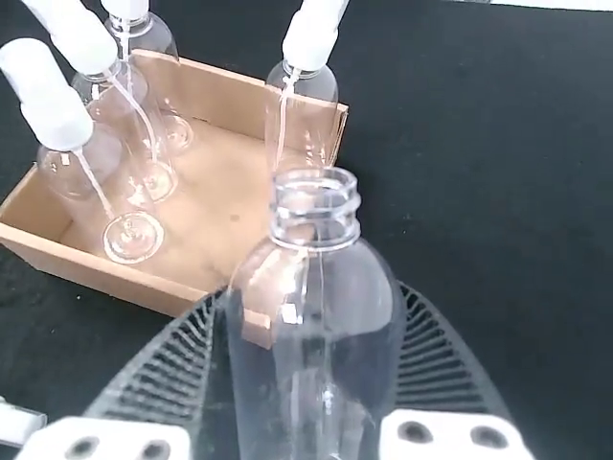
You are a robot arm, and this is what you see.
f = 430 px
What's the distance to pixel column 56, row 228 from the camera position?
A: 11.9 cm B: 8.0 cm C: 26.3 cm D: 17.6 cm
C
Camera distance of pixel column 574, row 443?
A: 14.5 cm B: 34.5 cm C: 22.4 cm
C
In terms of distance from the camera, does pixel column 484, row 225 exceed pixel column 155, row 292?
A: Yes B: No
A
So how far is pixel column 513, row 18 from pixel column 509, row 170?
A: 45.0 cm B: 15.9 cm C: 26.8 cm D: 75.8 cm
B
Let me know whether pixel column 513, row 18 is farther from the camera than 70 cm.
A: Yes B: No
B
What's the camera's distance to pixel column 509, row 170?
A: 48.5 cm B: 29.9 cm
B
Distance of pixel column 413, row 63 from the lens?
A: 34.4 cm B: 18.0 cm
A
Can you estimate how far pixel column 413, row 63 is from pixel column 574, row 443?
A: 48.9 cm B: 27.3 cm
B
